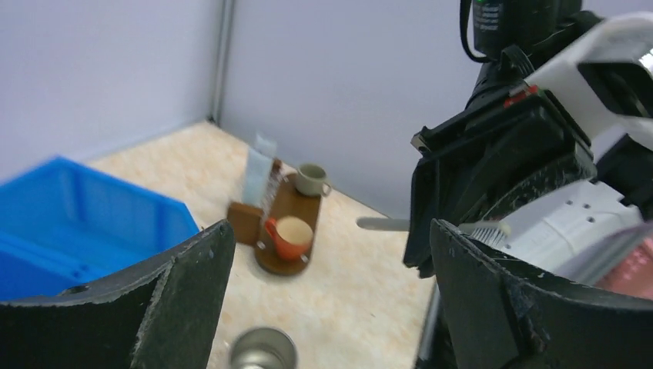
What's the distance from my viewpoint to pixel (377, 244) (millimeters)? 710 millimeters.
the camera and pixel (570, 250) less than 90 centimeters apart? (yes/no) Yes.
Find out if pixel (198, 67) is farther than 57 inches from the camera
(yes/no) No.
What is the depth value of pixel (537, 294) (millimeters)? 71 millimeters.
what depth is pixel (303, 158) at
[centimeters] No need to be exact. 93 centimeters.
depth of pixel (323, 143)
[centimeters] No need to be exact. 88 centimeters.
